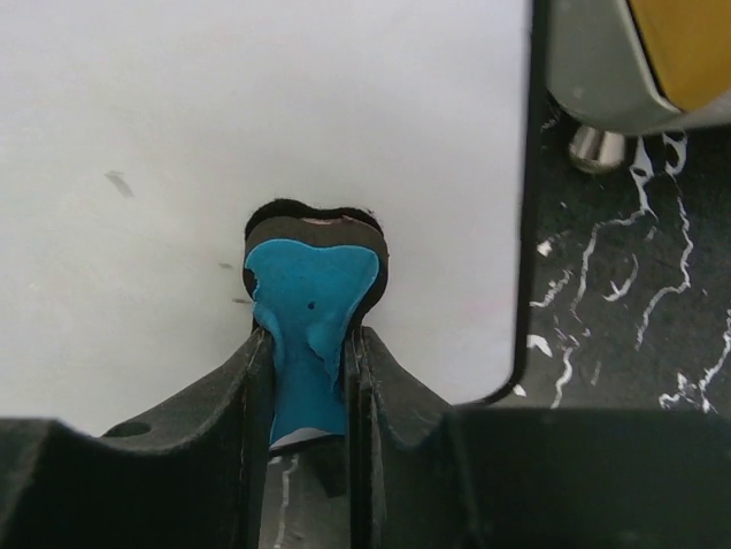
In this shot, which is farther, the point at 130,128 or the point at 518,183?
the point at 518,183

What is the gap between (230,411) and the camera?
3.21 inches

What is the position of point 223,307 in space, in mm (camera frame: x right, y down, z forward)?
(-42, 10, 145)

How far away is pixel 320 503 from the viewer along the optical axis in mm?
216

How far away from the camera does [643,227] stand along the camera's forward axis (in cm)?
25.2

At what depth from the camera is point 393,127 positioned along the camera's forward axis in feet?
0.408

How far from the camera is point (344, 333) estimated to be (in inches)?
5.07

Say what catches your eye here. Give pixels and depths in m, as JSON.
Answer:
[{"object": "blue eraser", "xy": [310, 299], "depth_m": 0.124}, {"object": "whiteboard", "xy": [81, 136], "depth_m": 0.114}]

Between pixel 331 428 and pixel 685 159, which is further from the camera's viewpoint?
pixel 685 159

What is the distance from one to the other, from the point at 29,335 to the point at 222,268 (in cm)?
6.2

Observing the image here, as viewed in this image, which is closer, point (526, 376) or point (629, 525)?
point (629, 525)

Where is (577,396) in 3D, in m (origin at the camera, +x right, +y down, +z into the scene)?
(0.095, 0.055, 0.228)

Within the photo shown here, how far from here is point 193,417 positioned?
0.256 ft

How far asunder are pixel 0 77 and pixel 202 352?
0.287 feet

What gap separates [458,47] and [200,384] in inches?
3.69

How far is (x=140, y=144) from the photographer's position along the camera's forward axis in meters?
0.117

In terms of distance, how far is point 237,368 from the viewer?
0.344ft
